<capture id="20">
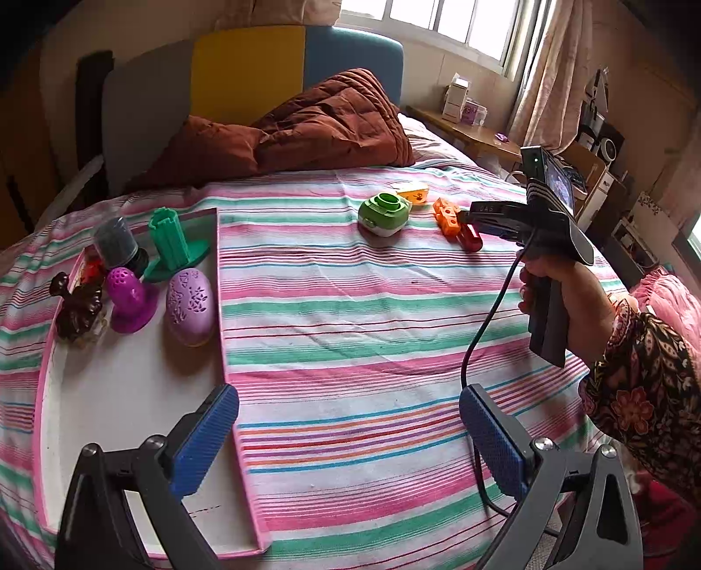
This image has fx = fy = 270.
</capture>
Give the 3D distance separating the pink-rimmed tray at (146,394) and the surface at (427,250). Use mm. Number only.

325

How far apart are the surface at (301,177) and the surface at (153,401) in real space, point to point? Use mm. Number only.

364

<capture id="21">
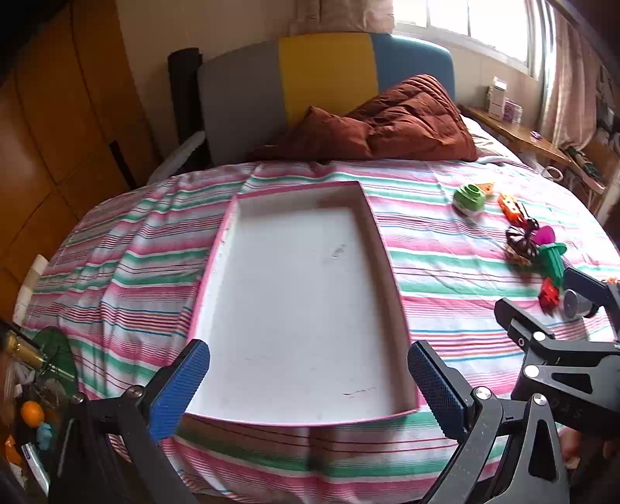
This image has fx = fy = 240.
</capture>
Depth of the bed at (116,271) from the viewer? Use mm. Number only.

302

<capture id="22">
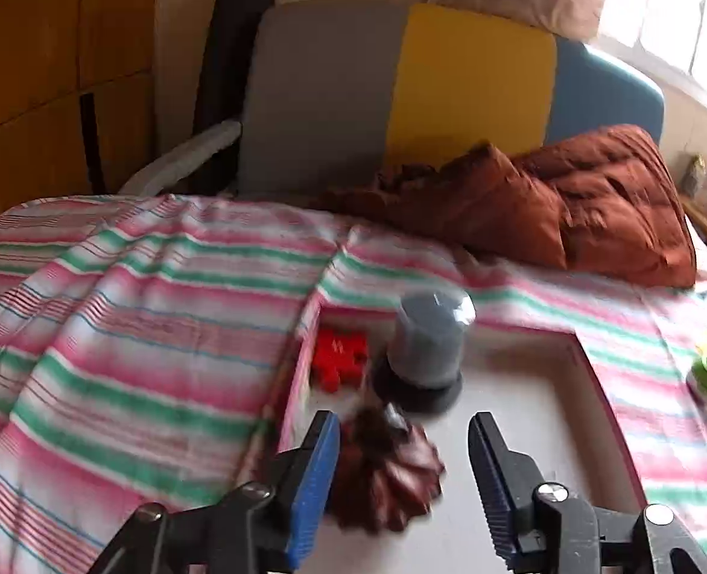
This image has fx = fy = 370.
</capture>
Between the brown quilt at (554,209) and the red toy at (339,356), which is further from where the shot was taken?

brown quilt

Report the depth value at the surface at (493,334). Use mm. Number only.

244

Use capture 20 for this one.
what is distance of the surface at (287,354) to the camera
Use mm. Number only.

197

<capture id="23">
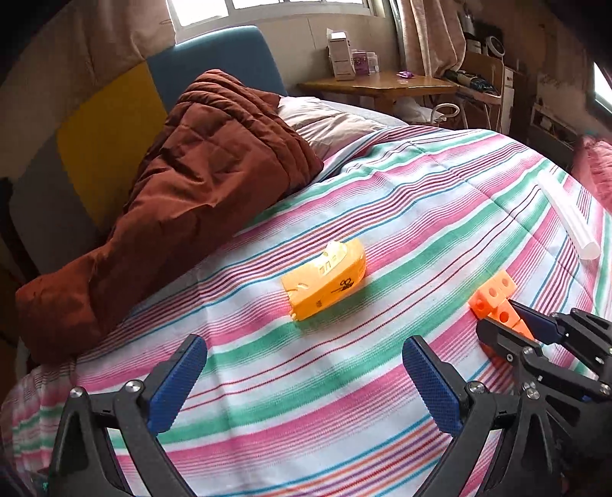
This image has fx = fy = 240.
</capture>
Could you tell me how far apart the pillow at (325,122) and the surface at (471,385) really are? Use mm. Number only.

411

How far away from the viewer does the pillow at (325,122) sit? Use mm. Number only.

350

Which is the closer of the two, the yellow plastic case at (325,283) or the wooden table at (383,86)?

yellow plastic case

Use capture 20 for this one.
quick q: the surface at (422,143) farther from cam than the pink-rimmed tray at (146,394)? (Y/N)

Y

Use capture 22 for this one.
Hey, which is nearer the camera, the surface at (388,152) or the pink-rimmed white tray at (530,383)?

pink-rimmed white tray at (530,383)

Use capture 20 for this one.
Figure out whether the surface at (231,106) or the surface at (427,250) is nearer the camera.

surface at (427,250)

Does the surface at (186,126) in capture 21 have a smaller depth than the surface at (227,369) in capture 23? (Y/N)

N

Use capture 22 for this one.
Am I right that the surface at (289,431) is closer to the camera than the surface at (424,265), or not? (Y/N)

Y

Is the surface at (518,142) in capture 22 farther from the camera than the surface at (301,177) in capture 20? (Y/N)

Y

